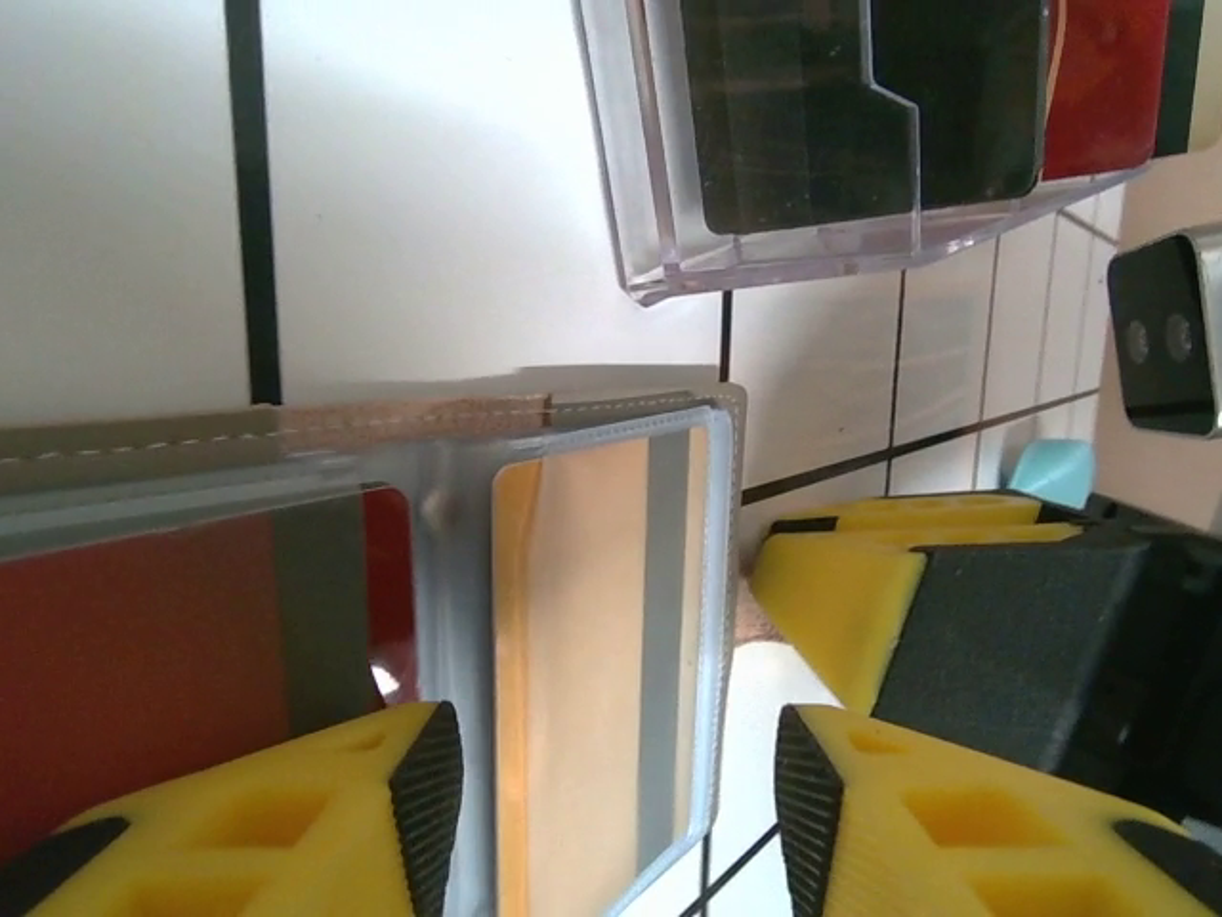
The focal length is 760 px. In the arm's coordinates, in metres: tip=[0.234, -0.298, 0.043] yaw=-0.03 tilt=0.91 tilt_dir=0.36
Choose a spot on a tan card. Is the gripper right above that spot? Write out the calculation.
Tan card: at (592, 650)
Spot straight below the gripper: (493, 684)
Gap right in the image ~ 0.021 m
Gap up in the image ~ -0.001 m
Image right, in the arm's axes = (cos(yaw), sin(yaw)) = (cos(-0.03), sin(-0.03)) = (1.000, -0.030)
Image up, in the arm's axes = (-sin(yaw), cos(yaw)) = (0.030, 1.000)
Move = gap right * image right + gap up * image up = 0.021 * (1.000, -0.030) + (-0.001) * (0.030, 1.000) = (0.021, -0.002) m
Target = tip + move = (0.234, -0.298) + (0.021, -0.002) = (0.255, -0.300) m
Distance to move = sqrt(0.021**2 + (-0.002)**2) = 0.021 m
Lined up (within 0.02 m)? 0.021 >= 0.02, so no
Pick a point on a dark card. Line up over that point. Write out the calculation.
Dark card: at (860, 117)
Spot straight below the gripper: (493, 684)
Gap right in the image ~ 0.050 m
Gap up in the image ~ 0.083 m
Image right, in the arm's axes = (cos(yaw), sin(yaw)) = (cos(-0.03), sin(-0.03)) = (1.000, -0.030)
Image up, in the arm's axes = (-sin(yaw), cos(yaw)) = (0.030, 1.000)
Move = gap right * image right + gap up * image up = 0.050 * (1.000, -0.030) + 0.083 * (0.030, 1.000) = (0.052, 0.082) m
Target = tip + move = (0.234, -0.298) + (0.052, 0.082) = (0.286, -0.216) m
Distance to move = sqrt(0.052**2 + 0.082**2) = 0.097 m
Lined up before the move (within 0.02 m)? 0.097 >= 0.02, so no
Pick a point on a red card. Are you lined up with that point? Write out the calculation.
Red card: at (172, 650)
Spot straight below the gripper: (493, 684)
Gap right in the image ~ -0.042 m
Gap up in the image ~ 0.018 m
Image right, in the arm's axes = (cos(yaw), sin(yaw)) = (cos(-0.03), sin(-0.03)) = (1.000, -0.030)
Image up, in the arm's axes = (-sin(yaw), cos(yaw)) = (0.030, 1.000)
Move = gap right * image right + gap up * image up = -0.042 * (1.000, -0.030) + 0.018 * (0.030, 1.000) = (-0.041, 0.019) m
Target = tip + move = (0.234, -0.298) + (-0.041, 0.019) = (0.193, -0.279) m
Distance to move = sqrt((-0.041)**2 + 0.019**2) = 0.045 m
Lined up (within 0.02 m)? 0.045 >= 0.02, so no
